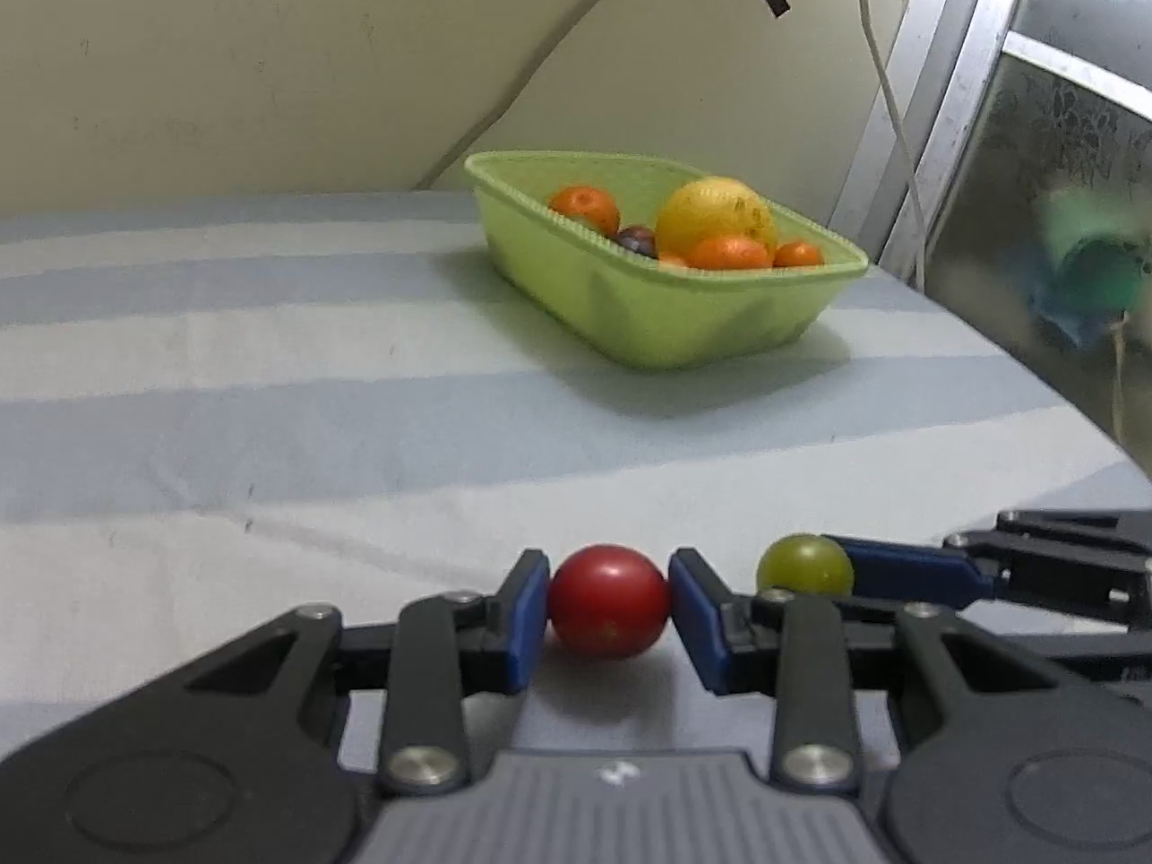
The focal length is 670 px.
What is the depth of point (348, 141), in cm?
41.4
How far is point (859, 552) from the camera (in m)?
0.189
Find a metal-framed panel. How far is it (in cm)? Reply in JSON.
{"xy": [1141, 198], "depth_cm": 43.4}
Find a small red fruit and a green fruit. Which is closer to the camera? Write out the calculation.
Small red fruit: pixel (607, 599), depth ≈ 14.1 cm
Green fruit: pixel (806, 563), depth ≈ 17.6 cm
Depths: 14.1 < 17.6
Closer: small red fruit
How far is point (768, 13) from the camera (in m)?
0.497
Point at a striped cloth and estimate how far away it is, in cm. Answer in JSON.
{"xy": [244, 378], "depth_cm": 22.4}
